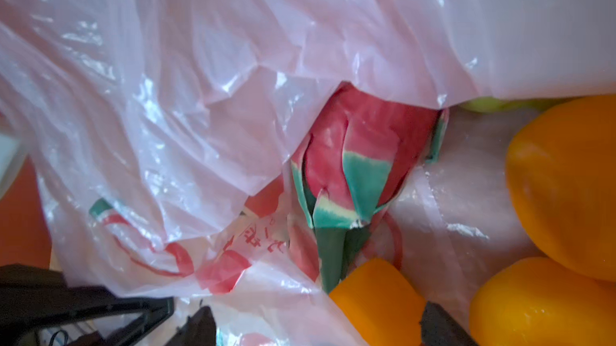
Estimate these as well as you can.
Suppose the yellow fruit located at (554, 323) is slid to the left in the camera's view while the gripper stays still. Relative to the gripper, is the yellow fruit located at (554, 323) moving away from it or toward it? toward it
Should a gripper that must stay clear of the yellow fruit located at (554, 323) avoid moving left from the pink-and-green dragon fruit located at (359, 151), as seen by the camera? no
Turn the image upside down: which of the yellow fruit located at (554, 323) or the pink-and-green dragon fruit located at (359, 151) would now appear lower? the pink-and-green dragon fruit
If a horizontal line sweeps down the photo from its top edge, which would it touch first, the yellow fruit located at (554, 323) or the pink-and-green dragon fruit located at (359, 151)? the pink-and-green dragon fruit
